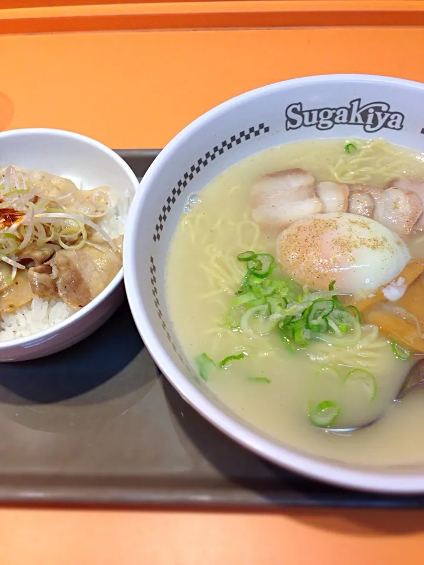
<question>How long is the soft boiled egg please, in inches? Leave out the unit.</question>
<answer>2.3</answer>
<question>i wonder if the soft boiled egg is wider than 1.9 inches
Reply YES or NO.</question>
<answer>NO.</answer>
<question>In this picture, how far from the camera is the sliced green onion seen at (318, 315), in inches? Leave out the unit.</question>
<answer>9.2</answer>
